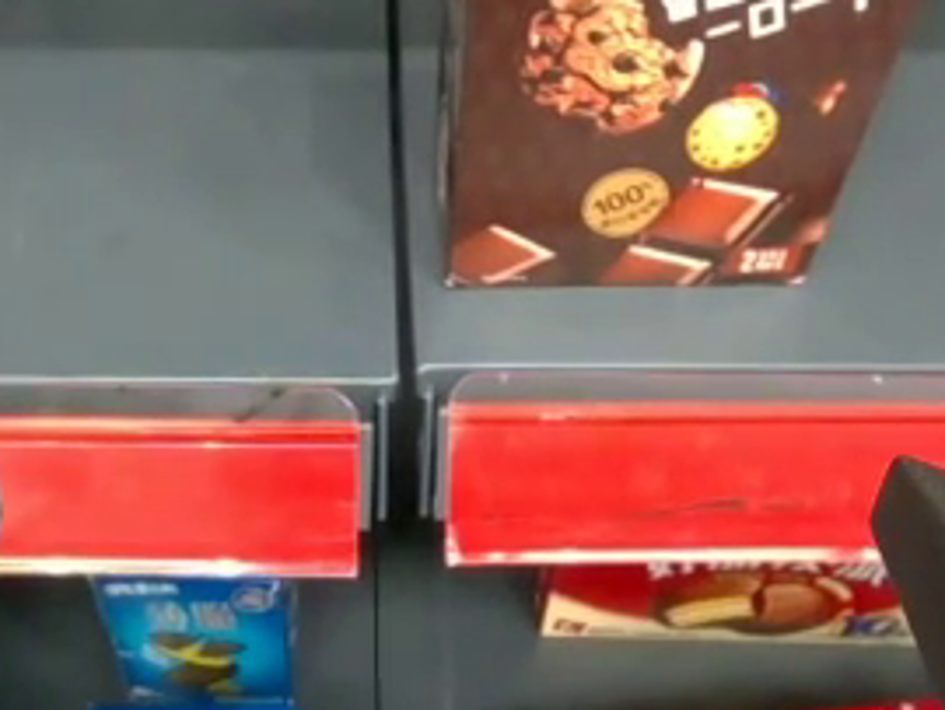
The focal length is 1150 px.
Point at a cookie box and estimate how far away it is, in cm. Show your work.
Pixel: (684, 71)
Edges: (446, 90), (880, 90)
Span in the image = 880 - 446 = 434 px
Actual span ≈ 9.2 cm
Depth = focal length × actual span / span in the image = 1150 × 9.2 / 434 = 24.4 cm
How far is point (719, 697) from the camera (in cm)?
64.7
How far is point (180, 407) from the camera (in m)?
0.273
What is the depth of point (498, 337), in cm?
27.5
